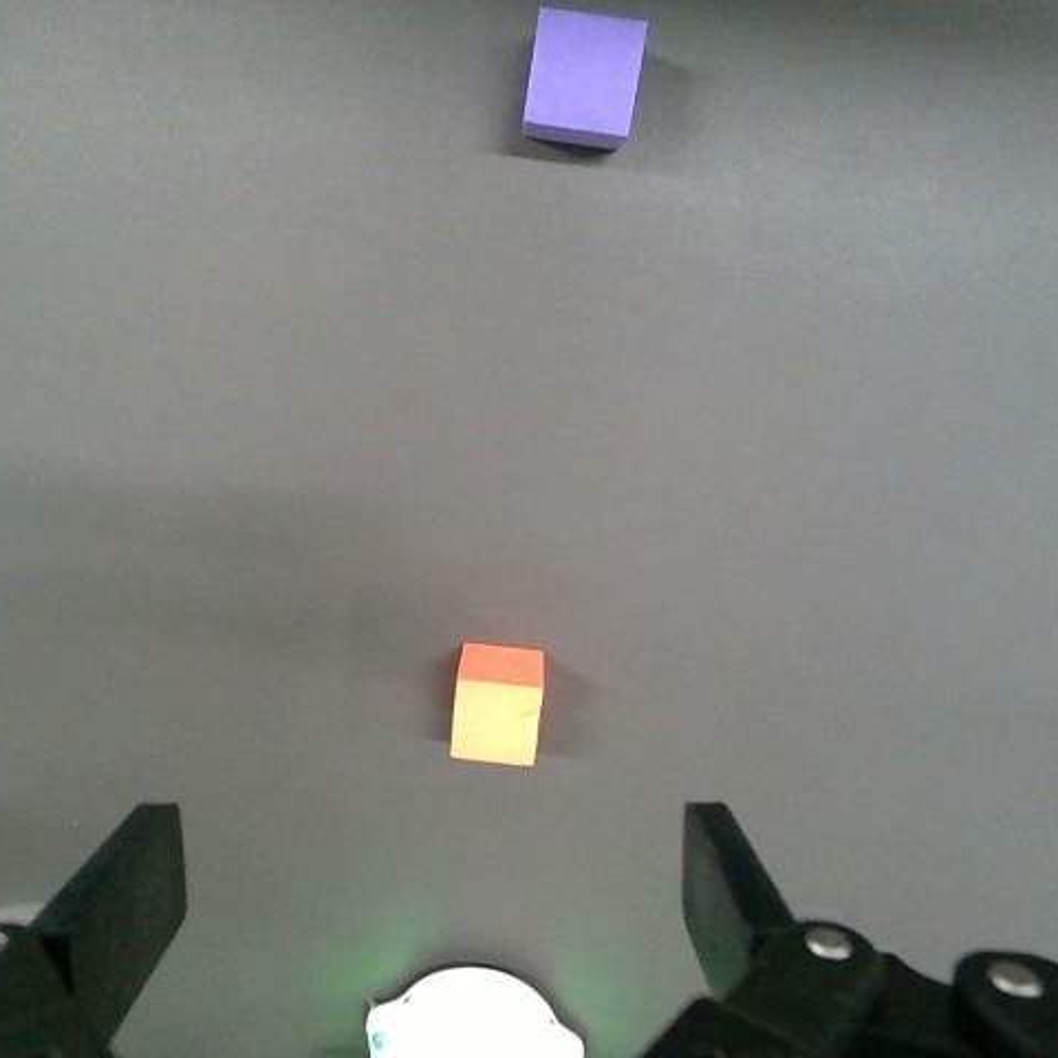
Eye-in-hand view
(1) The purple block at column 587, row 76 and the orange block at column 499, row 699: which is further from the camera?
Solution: orange block
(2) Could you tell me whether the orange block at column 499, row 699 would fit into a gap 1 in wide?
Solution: Nope.
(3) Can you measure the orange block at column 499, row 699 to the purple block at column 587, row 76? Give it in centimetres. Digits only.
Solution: 39.5
